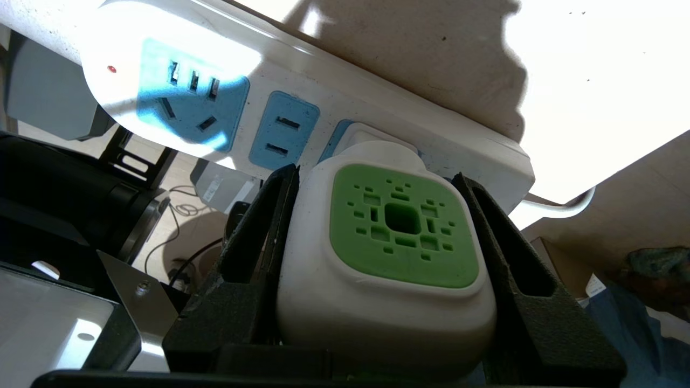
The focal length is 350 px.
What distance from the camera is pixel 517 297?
73mm

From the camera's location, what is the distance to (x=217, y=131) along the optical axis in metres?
0.130

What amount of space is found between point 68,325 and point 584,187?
36.6 centimetres

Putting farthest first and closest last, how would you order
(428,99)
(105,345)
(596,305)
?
(596,305) → (105,345) → (428,99)

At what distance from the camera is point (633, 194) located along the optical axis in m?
1.145

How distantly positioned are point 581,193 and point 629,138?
35 mm

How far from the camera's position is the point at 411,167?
0.335 ft

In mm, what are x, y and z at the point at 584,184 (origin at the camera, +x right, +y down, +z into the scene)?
(121, -5, 172)

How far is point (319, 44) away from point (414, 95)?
0.042 meters

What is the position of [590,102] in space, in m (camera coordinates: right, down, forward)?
(0.104, -0.038, 0.143)

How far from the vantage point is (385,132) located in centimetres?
12.7

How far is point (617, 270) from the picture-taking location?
1.393 m

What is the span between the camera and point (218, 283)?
75mm

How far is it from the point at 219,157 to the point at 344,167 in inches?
2.74

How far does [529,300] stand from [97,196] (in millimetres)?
426

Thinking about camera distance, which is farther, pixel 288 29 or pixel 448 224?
pixel 288 29

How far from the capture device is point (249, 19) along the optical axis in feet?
0.395

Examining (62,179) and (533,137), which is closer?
(533,137)

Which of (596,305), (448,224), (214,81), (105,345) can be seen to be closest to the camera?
(448,224)

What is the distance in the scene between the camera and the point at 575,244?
52.15 inches

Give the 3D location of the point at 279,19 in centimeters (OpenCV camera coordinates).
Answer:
(-2.4, -6.5, 12.9)
